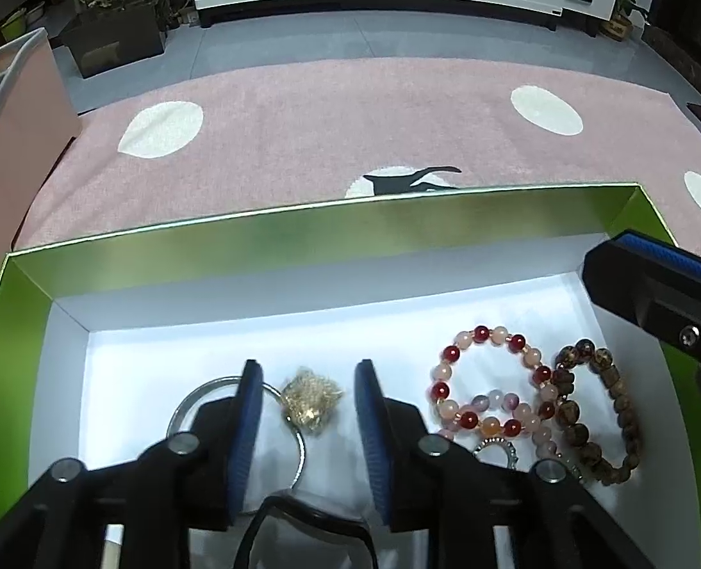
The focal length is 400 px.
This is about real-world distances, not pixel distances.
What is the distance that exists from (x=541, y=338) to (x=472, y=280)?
4.8 cm

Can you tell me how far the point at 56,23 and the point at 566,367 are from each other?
304.1 cm

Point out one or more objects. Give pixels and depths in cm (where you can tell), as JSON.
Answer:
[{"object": "crumpled gold chain", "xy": [311, 398]}, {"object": "brown wooden bead bracelet", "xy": [600, 408]}, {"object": "pink storage bin", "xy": [11, 146], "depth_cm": 18.0}, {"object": "shallow box", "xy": [6, 377], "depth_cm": 10.0}, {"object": "small sparkly ring", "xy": [495, 448]}, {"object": "pink woven cloth", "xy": [318, 132], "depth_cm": 25.4}]

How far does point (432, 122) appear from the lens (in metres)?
0.266

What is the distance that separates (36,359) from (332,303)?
134mm

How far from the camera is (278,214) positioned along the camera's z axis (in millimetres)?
123

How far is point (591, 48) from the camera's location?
4.700 ft

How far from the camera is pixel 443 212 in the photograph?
0.449ft

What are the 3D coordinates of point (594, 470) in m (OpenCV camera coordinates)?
(0.115, 0.086, 0.142)

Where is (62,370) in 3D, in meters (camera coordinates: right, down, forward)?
(-0.127, 0.040, 0.139)

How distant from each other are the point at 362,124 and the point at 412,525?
0.819 feet

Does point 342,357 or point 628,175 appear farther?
point 628,175

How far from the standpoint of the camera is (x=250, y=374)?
0.110m

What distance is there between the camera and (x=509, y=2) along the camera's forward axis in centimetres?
133.0

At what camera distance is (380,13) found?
1.377m

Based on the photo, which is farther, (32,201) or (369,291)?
(32,201)

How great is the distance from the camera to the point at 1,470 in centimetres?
8.5

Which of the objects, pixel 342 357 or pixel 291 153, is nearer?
pixel 342 357
